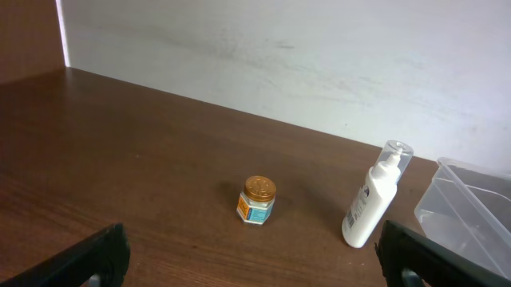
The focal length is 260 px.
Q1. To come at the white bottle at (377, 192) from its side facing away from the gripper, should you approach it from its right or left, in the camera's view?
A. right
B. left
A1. A.

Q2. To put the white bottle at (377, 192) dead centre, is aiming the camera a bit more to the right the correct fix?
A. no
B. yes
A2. B.

